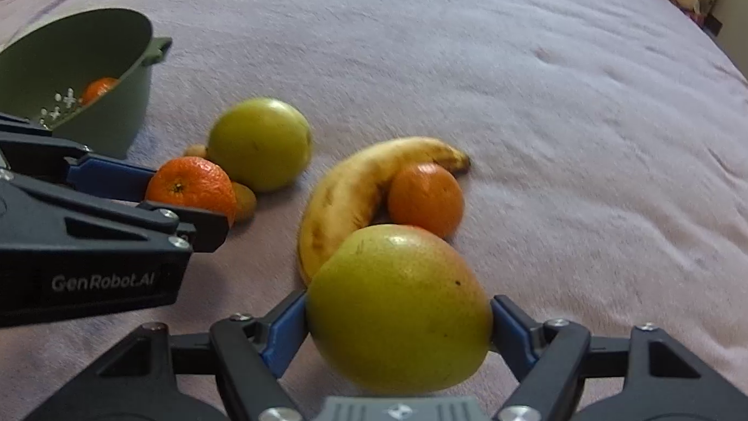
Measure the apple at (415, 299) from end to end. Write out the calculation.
True size ≈ 5.3 cm
Edges: (346, 377), (457, 253)
Size in the image = √((457 - 346)² + (377 - 253)²) = 166 px
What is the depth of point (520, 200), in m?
0.291
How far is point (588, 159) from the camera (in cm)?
33.4
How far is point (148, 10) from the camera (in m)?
0.444
